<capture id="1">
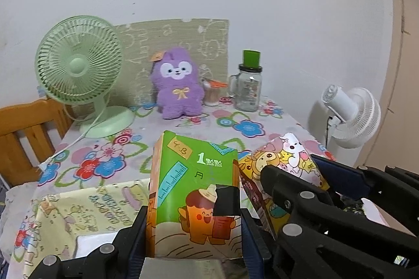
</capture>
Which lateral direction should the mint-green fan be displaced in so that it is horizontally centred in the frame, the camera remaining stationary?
right
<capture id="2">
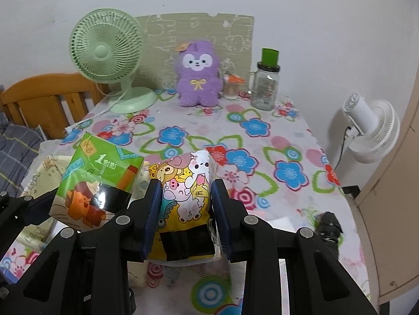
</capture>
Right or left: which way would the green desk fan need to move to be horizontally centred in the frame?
right
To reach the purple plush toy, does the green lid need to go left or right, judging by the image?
left
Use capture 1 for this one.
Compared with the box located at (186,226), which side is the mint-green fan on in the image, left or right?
left
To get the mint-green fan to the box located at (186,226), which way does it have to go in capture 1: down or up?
down
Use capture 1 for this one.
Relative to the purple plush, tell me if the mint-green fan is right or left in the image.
left
